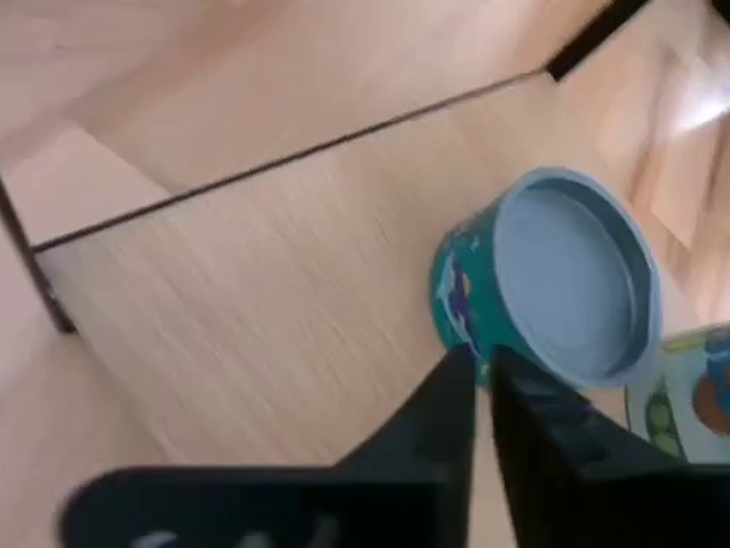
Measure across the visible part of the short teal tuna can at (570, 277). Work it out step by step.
Real span ~ 7.1 cm
Endpoints: (432, 277), (657, 277)
Apparent span = 657 - 432 = 225 px
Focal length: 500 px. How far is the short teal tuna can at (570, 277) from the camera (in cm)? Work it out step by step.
Distance = focal length * real span / apparent span = 500 * 7.1 / 225 = 15.8 cm
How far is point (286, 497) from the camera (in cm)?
3.5
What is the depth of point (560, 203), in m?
0.15
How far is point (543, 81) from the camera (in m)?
0.21
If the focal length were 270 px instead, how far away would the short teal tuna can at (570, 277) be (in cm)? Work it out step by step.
Distance = focal length * real span / apparent span = 270 * 7.1 / 225 = 8.5 cm
